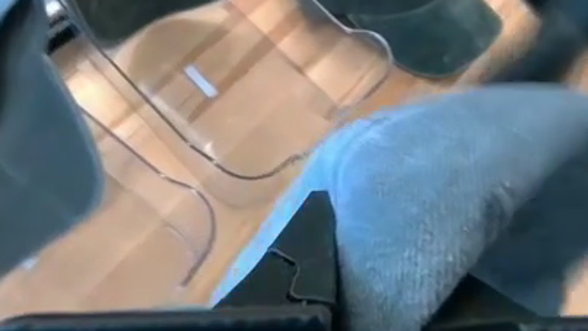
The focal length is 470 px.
<question>Is it the spot at pixel x=194, y=139 or the spot at pixel x=48, y=182 that's closer to the camera?</question>
<answer>the spot at pixel x=48, y=182</answer>
<question>How much distance separates the camera from the spot at pixel x=260, y=139, in millimeters? A rough figure will do.</question>
<answer>441 millimetres</answer>
<question>Q: distance between the spot at pixel x=559, y=70 and the spot at pixel x=67, y=28, in millimeters? A rough figure will do.</question>
<answer>416 millimetres</answer>
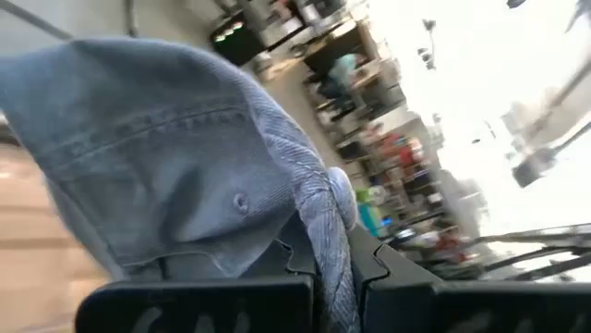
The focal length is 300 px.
<question>How much distance separates the camera from the spot at pixel x=404, y=60, in millimeters? A rough figure will do.</question>
<answer>4754 millimetres</answer>
<question>Q: distance between the spot at pixel x=404, y=60 and the spot at pixel x=431, y=63, in millimeters? A rough figure will do.</question>
<answer>408 millimetres</answer>
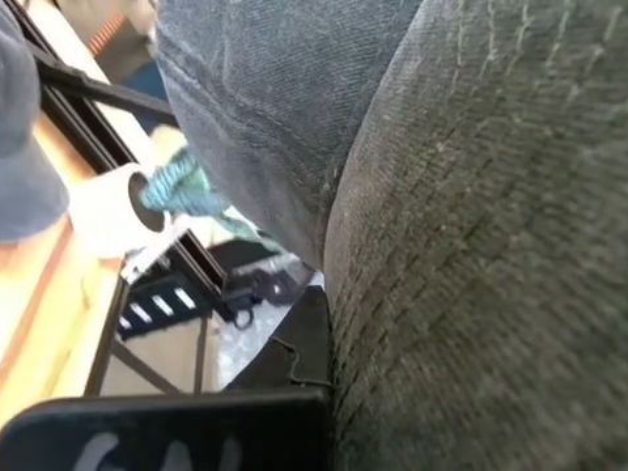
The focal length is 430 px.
<question>How much distance separates the camera from the spot at pixel x=89, y=251, in millimeters? A rough figure will do.</question>
<answer>490 millimetres</answer>
<question>Q: distance between the spot at pixel x=76, y=343 and the spot at pixel x=315, y=208, in millimeters? A rough figure will do.</question>
<answer>409 millimetres</answer>
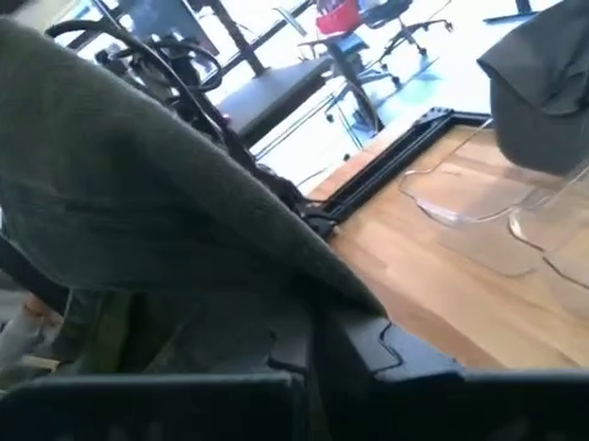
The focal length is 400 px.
<question>How much distance separates the camera from the spot at pixel x=517, y=170, in millimeters? A rough figure will do.</question>
<answer>594 millimetres</answer>
<question>Q: distance between the spot at pixel x=409, y=92 and the spot at pixel x=422, y=41, in millimeters? A rough figure will do.</question>
<answer>730 millimetres</answer>
